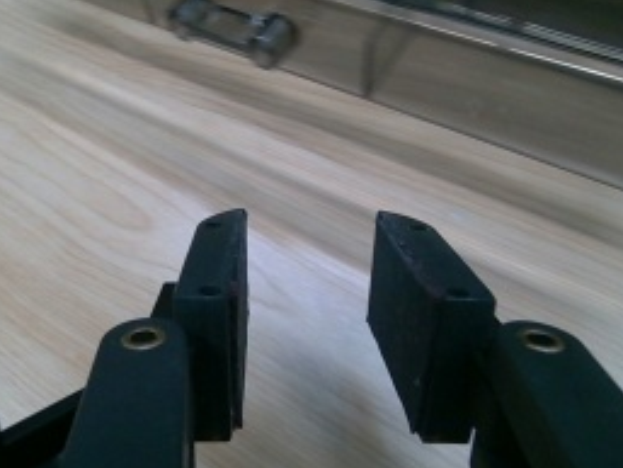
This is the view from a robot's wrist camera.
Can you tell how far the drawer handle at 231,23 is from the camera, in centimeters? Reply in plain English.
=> Relative to the camera, the drawer handle at 231,23 sits at a depth of 13.0 centimeters.
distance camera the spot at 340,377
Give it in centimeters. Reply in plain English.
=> The depth of the spot at 340,377 is 12.5 centimeters.
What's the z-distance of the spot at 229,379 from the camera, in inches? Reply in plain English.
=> Relative to the camera, the spot at 229,379 sits at a depth of 2.9 inches.
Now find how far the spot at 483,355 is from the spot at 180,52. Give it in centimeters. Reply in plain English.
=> The straight-line distance between the spot at 180,52 and the spot at 483,355 is 16.4 centimeters.
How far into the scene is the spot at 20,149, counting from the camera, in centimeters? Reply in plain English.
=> The spot at 20,149 lies at roughly 16.7 centimeters from the camera.
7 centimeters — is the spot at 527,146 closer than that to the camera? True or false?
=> false
